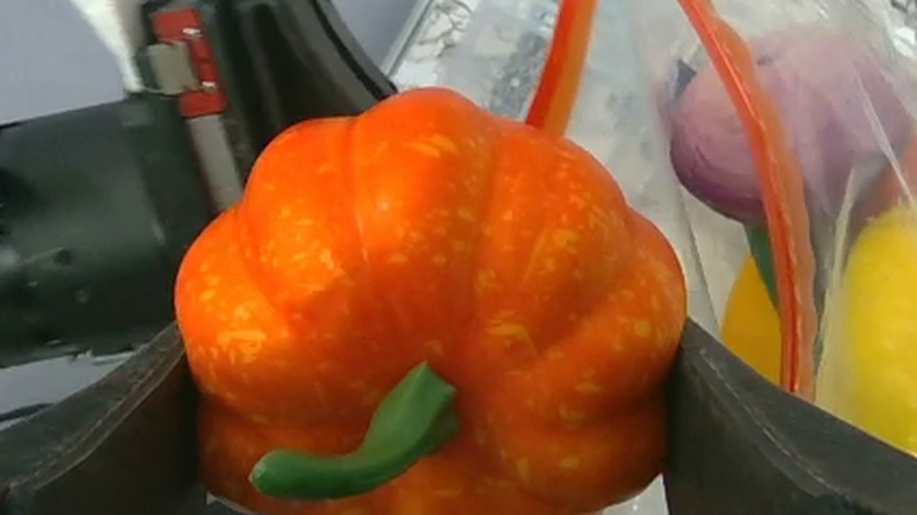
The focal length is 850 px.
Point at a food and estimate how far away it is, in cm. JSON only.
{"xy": [429, 246], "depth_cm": 10.5}
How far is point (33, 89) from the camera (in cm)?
50.3
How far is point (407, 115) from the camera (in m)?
0.114
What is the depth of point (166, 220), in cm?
16.8
